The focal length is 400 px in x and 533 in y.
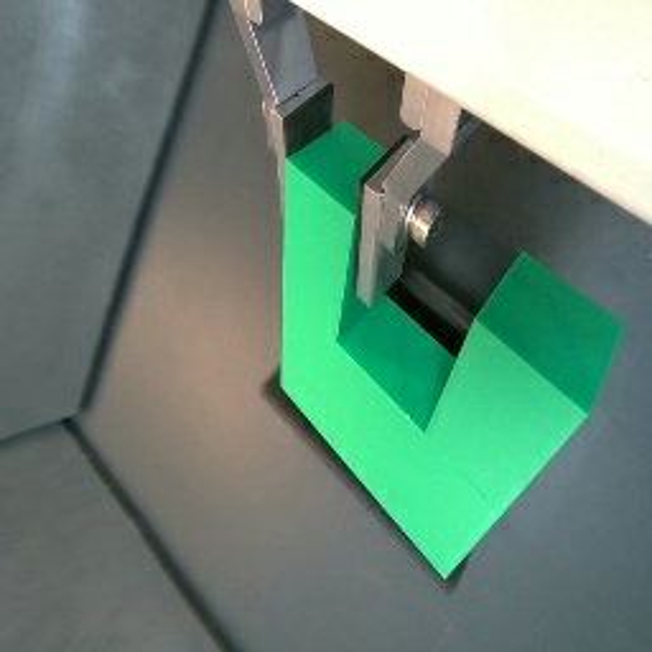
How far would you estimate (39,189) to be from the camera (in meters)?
0.268

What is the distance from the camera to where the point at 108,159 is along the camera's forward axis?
0.895 feet

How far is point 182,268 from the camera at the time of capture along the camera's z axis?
0.285 metres

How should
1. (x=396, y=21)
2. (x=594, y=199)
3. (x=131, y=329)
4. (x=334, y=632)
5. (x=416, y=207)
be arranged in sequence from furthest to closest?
(x=131, y=329)
(x=334, y=632)
(x=594, y=199)
(x=416, y=207)
(x=396, y=21)

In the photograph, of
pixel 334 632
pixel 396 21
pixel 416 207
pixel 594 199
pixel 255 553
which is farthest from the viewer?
pixel 255 553

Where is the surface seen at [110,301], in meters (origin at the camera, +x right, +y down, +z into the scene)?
(-0.162, -0.014, 0.307)

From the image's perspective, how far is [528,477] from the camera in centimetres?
10.9

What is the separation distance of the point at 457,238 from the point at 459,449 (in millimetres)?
110

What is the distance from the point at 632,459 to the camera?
0.183 meters

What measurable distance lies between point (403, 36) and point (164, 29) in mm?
239

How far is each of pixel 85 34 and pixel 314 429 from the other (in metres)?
0.233

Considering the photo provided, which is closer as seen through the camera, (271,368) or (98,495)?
(271,368)

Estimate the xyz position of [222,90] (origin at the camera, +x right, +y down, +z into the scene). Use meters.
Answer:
(-0.064, -0.119, 0.265)

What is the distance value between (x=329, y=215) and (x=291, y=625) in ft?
0.724

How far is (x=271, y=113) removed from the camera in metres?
0.127

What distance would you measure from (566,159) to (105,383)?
0.338 metres

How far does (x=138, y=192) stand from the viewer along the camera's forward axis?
11.19 inches

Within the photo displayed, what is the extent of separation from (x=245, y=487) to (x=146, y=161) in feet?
0.606

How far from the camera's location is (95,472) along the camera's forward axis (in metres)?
0.319

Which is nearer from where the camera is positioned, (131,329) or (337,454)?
(337,454)

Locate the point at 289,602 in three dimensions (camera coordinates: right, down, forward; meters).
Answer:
(-0.020, 0.136, 0.259)

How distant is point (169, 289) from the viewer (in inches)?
11.43

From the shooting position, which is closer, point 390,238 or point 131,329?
point 390,238
